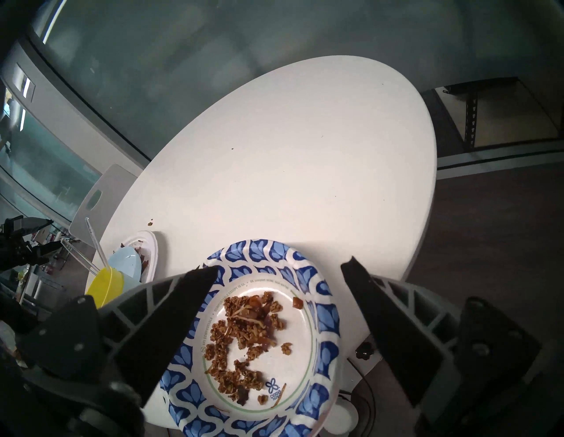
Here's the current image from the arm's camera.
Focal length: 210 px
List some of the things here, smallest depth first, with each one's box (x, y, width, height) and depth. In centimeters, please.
- blue patterned paper plate: [160, 239, 180, 198], 16.0 cm
- brown granola: [281, 343, 11, 12], 17.5 cm
- brown granola: [293, 297, 11, 13], 19.2 cm
- brown granola: [270, 301, 13, 12], 20.0 cm
- yellow plastic cup: [86, 267, 38, 41], 24.2 cm
- white plate: [122, 230, 36, 53], 40.6 cm
- gray plastic chair: [69, 164, 68, 83], 99.7 cm

